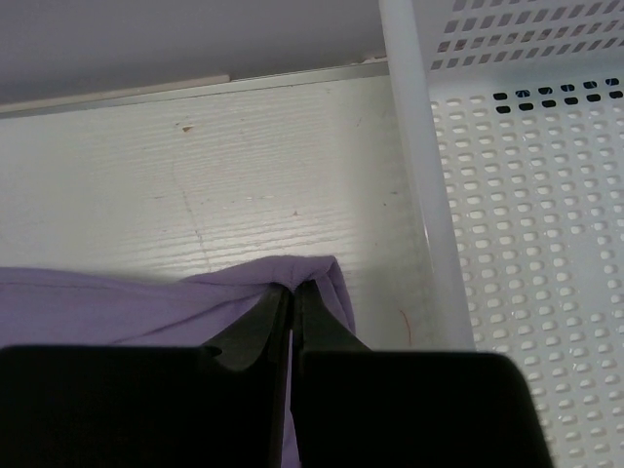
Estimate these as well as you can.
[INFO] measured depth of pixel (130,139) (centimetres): 24.8
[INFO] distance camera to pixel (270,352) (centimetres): 7.6
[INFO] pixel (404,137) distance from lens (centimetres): 14.5
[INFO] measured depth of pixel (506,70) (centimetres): 25.0
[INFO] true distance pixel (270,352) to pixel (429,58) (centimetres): 21.7
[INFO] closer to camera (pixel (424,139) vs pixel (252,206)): pixel (424,139)
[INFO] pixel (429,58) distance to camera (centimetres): 22.9
